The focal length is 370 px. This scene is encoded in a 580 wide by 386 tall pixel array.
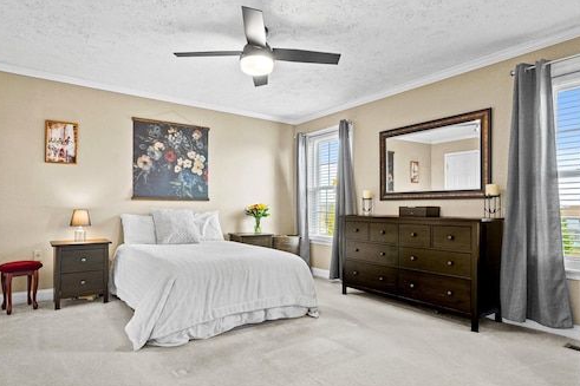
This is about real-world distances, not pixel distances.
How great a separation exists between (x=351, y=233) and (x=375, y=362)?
2.18 metres

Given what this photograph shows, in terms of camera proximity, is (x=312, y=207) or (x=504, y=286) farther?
(x=312, y=207)

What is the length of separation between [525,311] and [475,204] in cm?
114

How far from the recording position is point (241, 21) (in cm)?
313

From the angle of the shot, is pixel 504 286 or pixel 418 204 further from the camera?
pixel 418 204

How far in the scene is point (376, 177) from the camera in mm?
5095

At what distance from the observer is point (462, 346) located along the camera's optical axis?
9.75 feet

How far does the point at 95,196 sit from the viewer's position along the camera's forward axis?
14.8 ft

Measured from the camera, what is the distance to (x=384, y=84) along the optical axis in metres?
4.75

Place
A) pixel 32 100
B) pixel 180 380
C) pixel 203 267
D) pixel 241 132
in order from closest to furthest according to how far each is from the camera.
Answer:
pixel 180 380 < pixel 203 267 < pixel 32 100 < pixel 241 132

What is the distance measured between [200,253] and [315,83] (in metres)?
2.53

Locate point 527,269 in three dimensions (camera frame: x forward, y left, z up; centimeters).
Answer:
(343, -216, -71)

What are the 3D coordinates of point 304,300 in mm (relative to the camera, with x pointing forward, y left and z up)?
(3617, -136, -1075)

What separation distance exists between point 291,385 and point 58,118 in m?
4.06

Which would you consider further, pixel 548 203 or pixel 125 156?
pixel 125 156

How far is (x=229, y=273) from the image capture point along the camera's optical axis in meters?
3.22

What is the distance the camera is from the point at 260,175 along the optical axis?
6094mm

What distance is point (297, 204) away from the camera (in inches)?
247

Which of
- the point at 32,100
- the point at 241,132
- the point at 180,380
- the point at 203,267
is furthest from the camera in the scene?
the point at 241,132

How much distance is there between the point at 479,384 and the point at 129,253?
3446 millimetres

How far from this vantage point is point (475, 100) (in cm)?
404

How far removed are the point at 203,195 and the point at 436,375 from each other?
3912 millimetres

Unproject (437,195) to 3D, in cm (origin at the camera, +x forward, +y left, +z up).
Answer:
(433, -170, -4)
